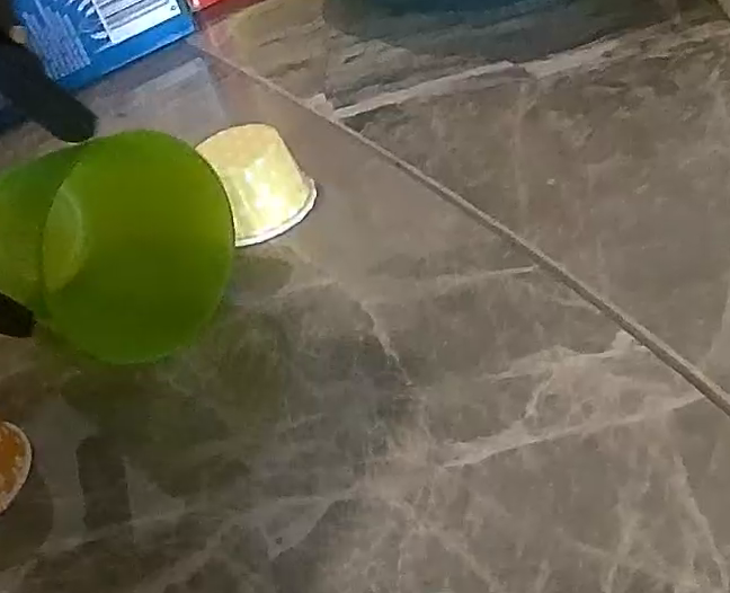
depth of the spot at column 573, row 178: 29.3 cm
straight-line distance the spot at column 649, row 174 to the spot at column 118, row 435: 20.1 cm
depth reading for the spot at column 649, row 174: 28.5 cm
closer to camera (the spot at column 34, row 1 vs the spot at column 118, row 435): The spot at column 118, row 435
farther one between the spot at column 163, row 476 and the spot at column 390, row 260: The spot at column 390, row 260
depth reading for the spot at column 175, row 189: 26.3 cm
d(the spot at column 390, row 260, the spot at column 573, row 178): 7.4 cm
